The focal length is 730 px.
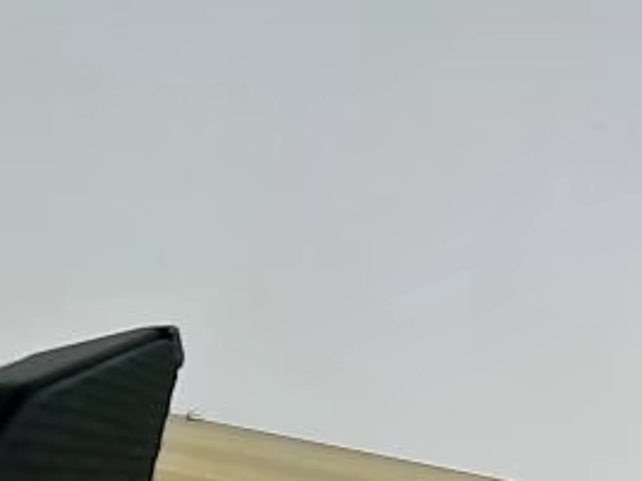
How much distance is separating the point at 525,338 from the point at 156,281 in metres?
0.33

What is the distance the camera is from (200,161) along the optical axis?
0.66m

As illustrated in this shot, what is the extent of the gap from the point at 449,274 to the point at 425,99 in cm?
15.1

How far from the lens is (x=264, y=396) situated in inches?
26.51

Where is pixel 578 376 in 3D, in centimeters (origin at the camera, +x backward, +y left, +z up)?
(-60.9, -22.6, -12.0)

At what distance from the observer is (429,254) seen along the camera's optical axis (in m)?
0.63

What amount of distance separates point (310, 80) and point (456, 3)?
0.14 m

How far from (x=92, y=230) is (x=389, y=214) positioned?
0.26 m

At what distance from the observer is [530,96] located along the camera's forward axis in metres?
0.59

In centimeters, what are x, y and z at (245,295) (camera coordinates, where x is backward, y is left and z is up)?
(-65.4, 6.4, -4.9)

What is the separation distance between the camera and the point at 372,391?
651 mm

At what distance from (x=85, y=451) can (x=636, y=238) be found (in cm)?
58.6

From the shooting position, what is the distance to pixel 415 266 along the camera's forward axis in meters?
0.63

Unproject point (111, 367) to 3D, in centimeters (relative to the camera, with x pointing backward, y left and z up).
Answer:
(-8.5, 2.3, -1.4)

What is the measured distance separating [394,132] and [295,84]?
0.09 metres

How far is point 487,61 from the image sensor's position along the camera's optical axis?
1.967 ft

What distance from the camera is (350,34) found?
62.1cm

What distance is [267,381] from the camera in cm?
66.9
